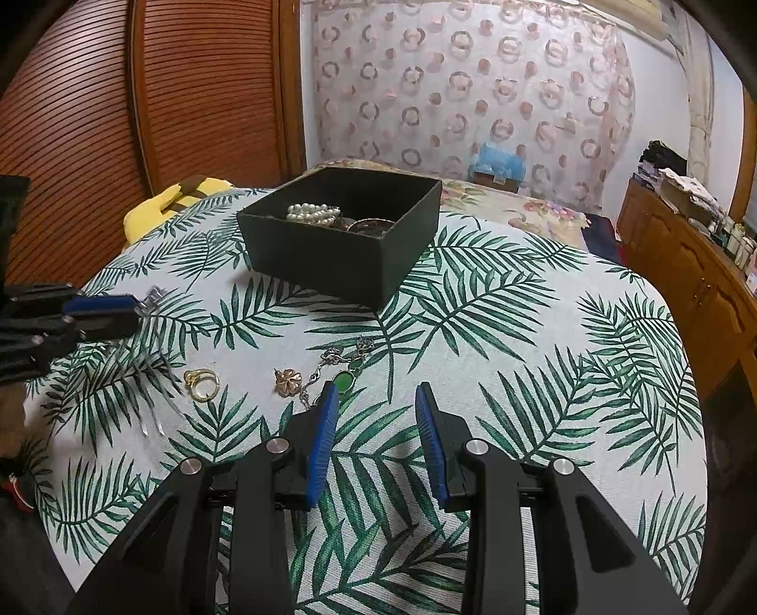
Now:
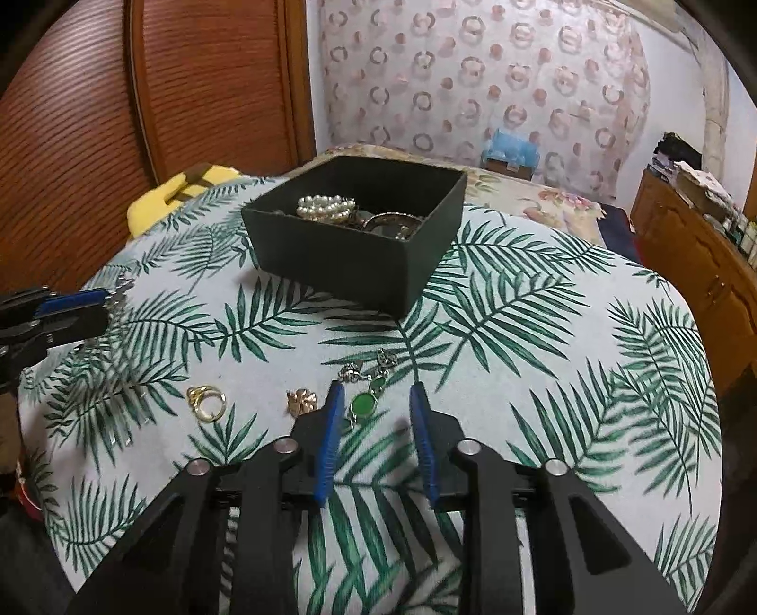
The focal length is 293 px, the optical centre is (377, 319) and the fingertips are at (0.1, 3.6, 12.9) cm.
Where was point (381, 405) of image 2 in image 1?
[359, 384]
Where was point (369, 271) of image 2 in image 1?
[350, 267]
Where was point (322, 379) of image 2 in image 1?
[306, 361]
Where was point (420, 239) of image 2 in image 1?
[394, 239]
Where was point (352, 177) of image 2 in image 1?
[339, 186]
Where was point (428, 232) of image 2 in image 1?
[402, 233]
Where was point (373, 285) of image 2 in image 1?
[354, 282]
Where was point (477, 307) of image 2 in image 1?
[449, 300]
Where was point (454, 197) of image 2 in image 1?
[428, 202]
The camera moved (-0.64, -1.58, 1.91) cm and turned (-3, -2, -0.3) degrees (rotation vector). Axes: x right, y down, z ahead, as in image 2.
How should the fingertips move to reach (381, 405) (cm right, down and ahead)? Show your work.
In image 1: (359, 384)
Lens distortion: small
Corrected for the turn = (359, 384) rotated by (3, 2, 0.3) degrees = (369, 368)
Disparity in y = 368 − 405 = -37 px
Pixels from centre = 368 − 319 = 49 px
Depth = (focal length × move down − pixels from centre × move ahead) ÷ disparity = (293 × (-1.58) − 49 × 1.91) ÷ (-37) = (-462.94 − 93.59) ÷ (-37) = -556.53 ÷ (-37) = 15.0 cm
Right of the camera ≈ 0.2 cm
Down from the camera ≈ 4.6 cm
Offset = (right, down, depth) − fingertips = (0.2, 4.6, 15.0) − (0.1, 3.6, 12.9) = (0.1, 1.0, 2.1) cm
Would closing now pinch that exact spot? no
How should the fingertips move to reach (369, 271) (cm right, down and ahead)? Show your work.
In image 1: (350, 267)
Lens distortion: small
Corrected for the turn = (350, 267) rotated by (3, 2, 0.3) degrees = (360, 251)
Disparity in y = 251 − 271 = -20 px
Pixels from centre = 251 − 319 = -68 px
Depth = (focal length × move down − pixels from centre × move ahead) ÷ disparity = (293 × (-1.58) − (-68) × 1.91) ÷ (-20) = (-462.94 − (-129.88)) ÷ (-20) = -333.06 ÷ (-20) = 16.7 cm
Right of the camera = (x − centre x) × depth ÷ focal length = (369 − 377) × 16.7 ÷ 293 = -0.5 cm
Down from the camera = (y − centre y) × depth ÷ focal length = (271 − 319) × 16.7 ÷ 293 = -2.7 cm
Offset = (right, down, depth) − fingertips = (-0.5, -2.7, 16.7) − (0.1, 3.6, 12.9) = (-0.6, -6.3, 3.8) cm
Would closing now pinch that exact spot? no
